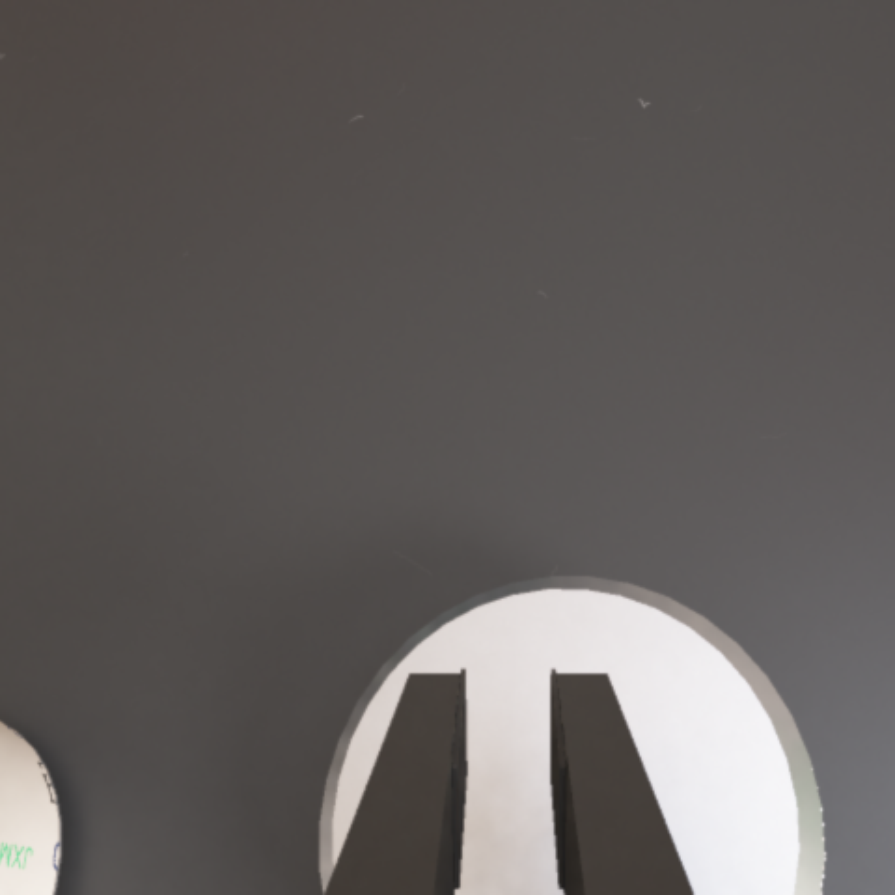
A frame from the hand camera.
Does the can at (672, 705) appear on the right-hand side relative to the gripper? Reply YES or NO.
YES
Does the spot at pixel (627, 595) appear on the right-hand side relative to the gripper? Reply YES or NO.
YES
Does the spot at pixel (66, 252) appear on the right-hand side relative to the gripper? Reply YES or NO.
NO
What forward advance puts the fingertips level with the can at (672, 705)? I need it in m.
0.032 meters
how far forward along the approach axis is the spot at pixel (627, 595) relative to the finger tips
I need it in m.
0.048 meters
